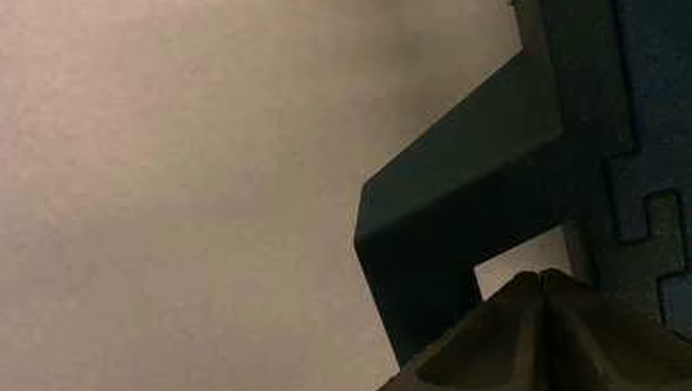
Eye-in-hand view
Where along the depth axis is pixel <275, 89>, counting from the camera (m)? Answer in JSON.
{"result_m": 0.199}

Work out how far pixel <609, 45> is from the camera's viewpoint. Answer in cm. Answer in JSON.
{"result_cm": 9.7}

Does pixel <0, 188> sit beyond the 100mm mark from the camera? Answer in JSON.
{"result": true}

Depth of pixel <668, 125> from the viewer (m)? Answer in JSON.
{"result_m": 0.102}

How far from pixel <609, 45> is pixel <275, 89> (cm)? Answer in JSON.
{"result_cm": 11.5}

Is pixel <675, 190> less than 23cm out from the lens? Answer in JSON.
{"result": true}

